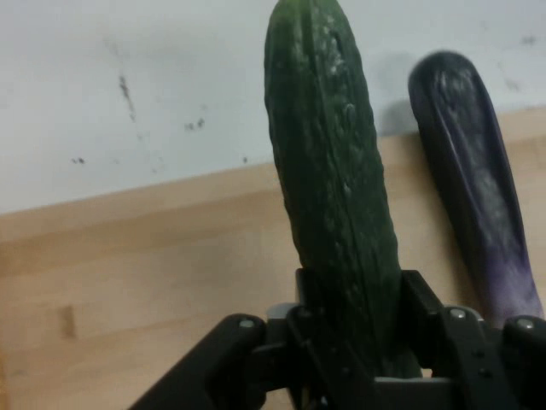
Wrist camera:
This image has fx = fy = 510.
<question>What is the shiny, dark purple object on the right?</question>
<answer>It looks like a long, slender eggplant.</answer>
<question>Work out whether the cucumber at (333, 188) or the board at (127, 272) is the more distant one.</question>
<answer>board</answer>
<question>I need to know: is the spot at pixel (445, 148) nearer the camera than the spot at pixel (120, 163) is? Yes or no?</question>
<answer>Yes.</answer>
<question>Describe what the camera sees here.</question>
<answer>A black gripper at the bottom of the view is around a long green vegetable that looks like a cucumber. A dark purple one lies to the right. Below them is a light wooden surface, with a white, scuffed surface beyond it.</answer>
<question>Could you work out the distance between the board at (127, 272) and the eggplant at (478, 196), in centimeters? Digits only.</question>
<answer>22.0</answer>
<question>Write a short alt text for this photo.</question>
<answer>A robot gripper with produce above a pale wooden surface.</answer>
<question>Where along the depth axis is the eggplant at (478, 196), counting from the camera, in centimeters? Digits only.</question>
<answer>30.0</answer>
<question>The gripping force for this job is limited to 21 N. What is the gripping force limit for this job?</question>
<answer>21 N</answer>
